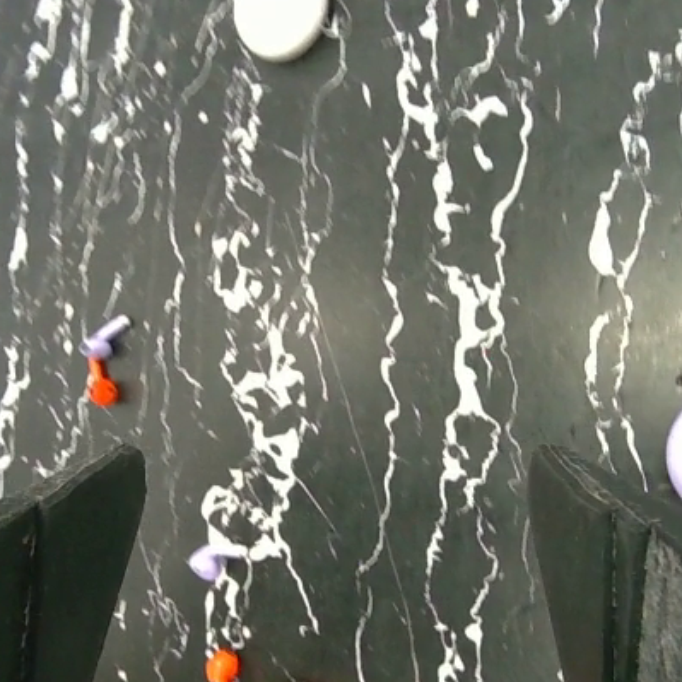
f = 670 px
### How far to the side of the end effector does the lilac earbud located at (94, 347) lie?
147 mm to the left

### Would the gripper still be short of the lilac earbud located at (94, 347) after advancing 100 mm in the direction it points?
Yes

